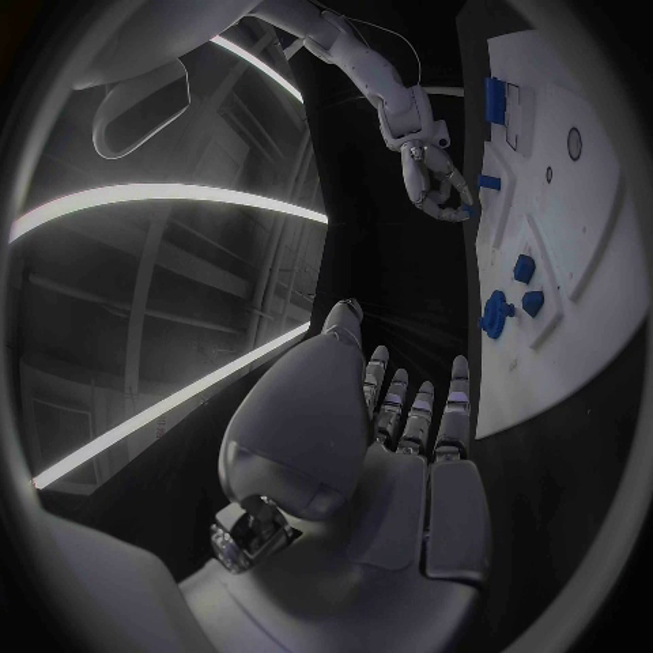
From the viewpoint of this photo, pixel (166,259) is 1.4 meters away.
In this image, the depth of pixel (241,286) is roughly 2.3 meters.
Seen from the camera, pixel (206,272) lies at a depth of 1.8 meters.
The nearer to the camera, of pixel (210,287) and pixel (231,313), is pixel (210,287).
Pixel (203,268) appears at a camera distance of 1.8 meters.
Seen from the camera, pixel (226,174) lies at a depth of 1.9 meters.
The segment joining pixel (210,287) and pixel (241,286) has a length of 0.5 meters.
